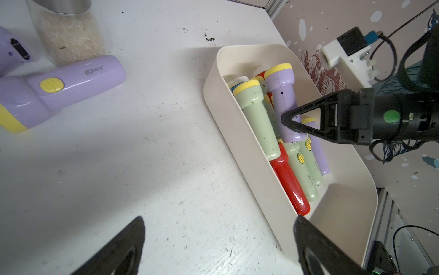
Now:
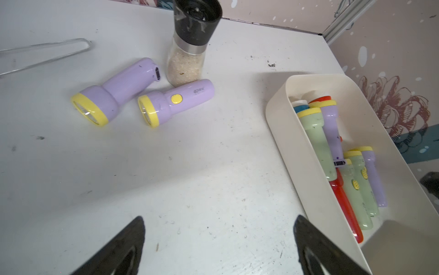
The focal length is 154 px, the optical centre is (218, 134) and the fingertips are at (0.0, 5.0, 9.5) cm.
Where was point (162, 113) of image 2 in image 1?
[28, 109]
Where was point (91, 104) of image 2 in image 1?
out of view
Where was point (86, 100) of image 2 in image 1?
out of view
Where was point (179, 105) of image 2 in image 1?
[59, 94]
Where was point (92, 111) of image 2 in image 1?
out of view
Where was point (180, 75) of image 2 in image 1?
[61, 49]
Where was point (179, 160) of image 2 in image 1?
[77, 172]
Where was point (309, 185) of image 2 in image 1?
[253, 169]
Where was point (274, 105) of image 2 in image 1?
[210, 84]
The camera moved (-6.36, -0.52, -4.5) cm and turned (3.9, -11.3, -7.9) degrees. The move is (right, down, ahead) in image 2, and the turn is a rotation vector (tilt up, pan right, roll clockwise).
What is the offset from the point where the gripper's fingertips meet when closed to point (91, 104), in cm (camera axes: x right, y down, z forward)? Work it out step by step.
Match in image 1: out of view, so can't triangulate
Depth by eye ~ 18.3 cm
Right of the camera ~ -15.1 cm
Down from the camera ~ -3.3 cm
Offset = (right, down, depth) - fingertips = (-15.1, -3.3, 18.3) - (0.0, 5.0, 9.5) = (-15.1, -8.3, 8.8) cm
Is that point where the fingertips would close? no
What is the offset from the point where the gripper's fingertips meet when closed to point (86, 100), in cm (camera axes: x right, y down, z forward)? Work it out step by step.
Match in image 1: out of view, so can't triangulate
Depth by eye ~ 18.2 cm
Right of the camera ~ -15.6 cm
Down from the camera ~ -3.8 cm
Offset = (right, down, depth) - fingertips = (-15.6, -3.8, 18.2) - (0.0, 5.0, 9.5) = (-15.6, -8.8, 8.7) cm
Is that point where the fingertips would close? no
